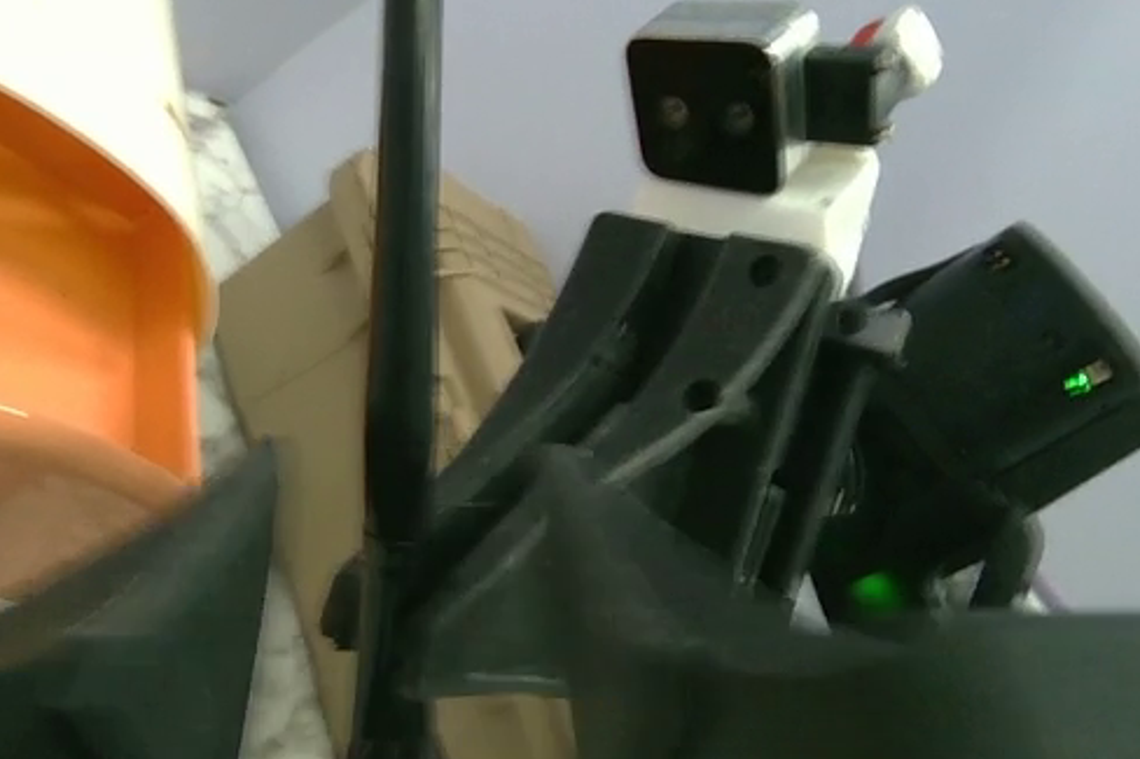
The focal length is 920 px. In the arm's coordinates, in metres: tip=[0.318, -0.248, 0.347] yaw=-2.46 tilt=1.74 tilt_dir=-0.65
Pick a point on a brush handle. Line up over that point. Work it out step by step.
Brush handle: at (405, 288)
Spot straight below the gripper: (410, 463)
Gap right in the image: about -0.023 m
Gap up in the image: about 0.006 m
Image right, in the arm's axes = (cos(yaw), sin(yaw)) = (cos(-2.46), sin(-2.46)) = (-0.777, -0.630)
Image up, in the arm's axes = (-sin(yaw), cos(yaw)) = (0.630, -0.777)
Move = gap right * image right + gap up * image up = -0.023 * (-0.777, -0.630) + 0.006 * (0.630, -0.777) = (0.022, 0.010) m
New position = tip + move = (0.318, -0.248) + (0.022, 0.010) = (0.340, -0.238) m
Distance to move = sqrt(0.022^2 + 0.010^2) = 0.024 m
Lined up already (within 0.02 m)? 0.024 >= 0.02, so no
